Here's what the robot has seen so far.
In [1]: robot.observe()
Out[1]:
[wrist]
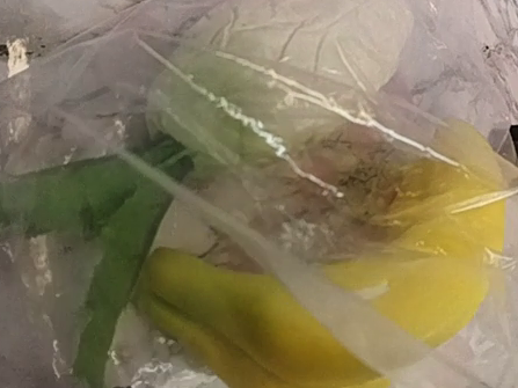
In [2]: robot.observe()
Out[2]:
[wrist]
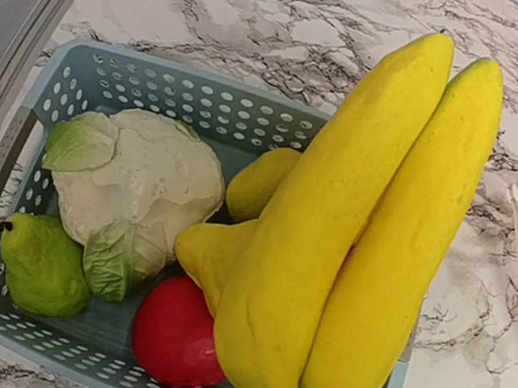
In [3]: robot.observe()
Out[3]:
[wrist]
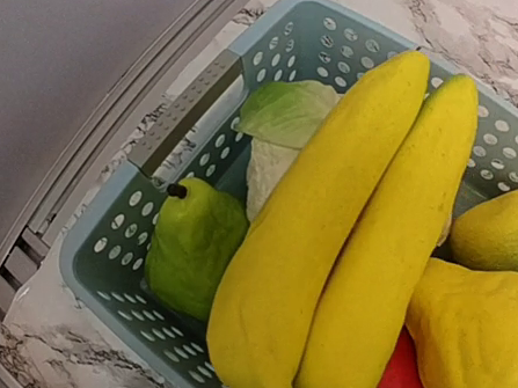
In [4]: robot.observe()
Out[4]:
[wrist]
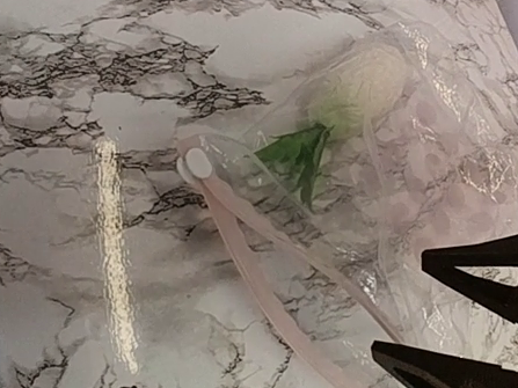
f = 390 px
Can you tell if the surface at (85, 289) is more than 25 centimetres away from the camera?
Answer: no
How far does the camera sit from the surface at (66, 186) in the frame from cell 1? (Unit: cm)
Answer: The depth is 10.1 centimetres.
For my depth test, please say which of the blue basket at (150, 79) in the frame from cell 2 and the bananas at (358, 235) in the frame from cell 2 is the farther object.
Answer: That would be the blue basket.
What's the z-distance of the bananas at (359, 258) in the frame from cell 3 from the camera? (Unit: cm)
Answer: It's about 10.2 centimetres away.
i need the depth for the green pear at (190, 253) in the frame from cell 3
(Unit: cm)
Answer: Depth: 17.4 centimetres.
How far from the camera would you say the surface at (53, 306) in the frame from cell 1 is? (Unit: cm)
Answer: Maybe 9.6 centimetres.
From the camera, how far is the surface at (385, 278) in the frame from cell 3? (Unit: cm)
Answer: That's 9.9 centimetres.
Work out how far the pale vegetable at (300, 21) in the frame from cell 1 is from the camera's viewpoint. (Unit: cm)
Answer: The depth is 10.6 centimetres.
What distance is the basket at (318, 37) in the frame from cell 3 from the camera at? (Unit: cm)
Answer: Somewhere near 23.7 centimetres.
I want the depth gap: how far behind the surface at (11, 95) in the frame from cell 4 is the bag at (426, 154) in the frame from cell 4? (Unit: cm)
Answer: 15.0 centimetres behind.
